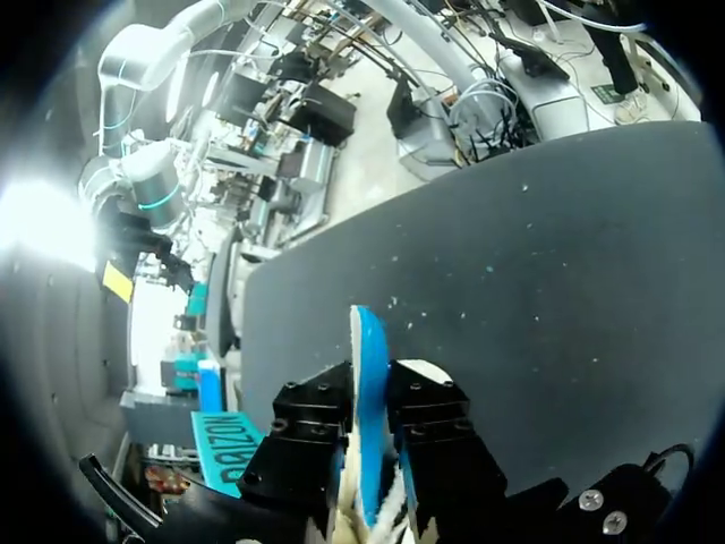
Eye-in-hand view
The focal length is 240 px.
> The spot at x=549, y=348 is how far from the camera in mm?
about 108 millimeters
> How far from the spot at x=344, y=87 is the spot at x=397, y=190 in mm?
about 2255 millimeters
> Check: the spot at x=397, y=190 nearer than 600 millimeters to camera? Return a boolean.
false
> Looking at this photo, would you say the spot at x=272, y=416 is nearer to the camera than the spot at x=254, y=388? Return a boolean.
true
> Looking at this photo, what's the depth of the spot at x=225, y=108 in mm?
about 1427 millimeters
> For this image, determine the depth of the spot at x=344, y=87. Measure in mm.
about 2341 millimeters
> Distance between the spot at x=225, y=108 and the spot at x=272, y=416 please
Measure in mm.
about 2338 millimeters
